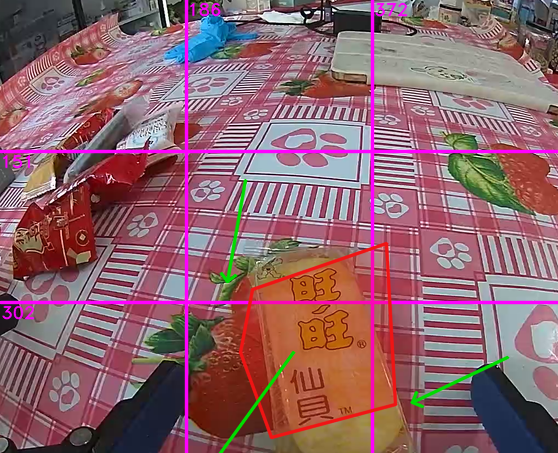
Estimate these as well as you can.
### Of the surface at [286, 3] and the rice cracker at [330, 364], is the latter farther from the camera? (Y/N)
N

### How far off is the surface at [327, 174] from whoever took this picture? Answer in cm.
The depth is 18.4 cm.

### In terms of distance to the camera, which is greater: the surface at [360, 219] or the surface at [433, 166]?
The surface at [433, 166] is further.

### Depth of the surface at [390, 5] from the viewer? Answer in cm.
I'd say 275.5 cm.

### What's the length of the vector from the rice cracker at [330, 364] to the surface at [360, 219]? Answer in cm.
Around 8.1 cm.

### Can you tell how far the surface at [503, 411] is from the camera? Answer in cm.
I'd estimate 6.6 cm.

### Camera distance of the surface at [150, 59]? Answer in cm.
Approximately 44.9 cm.

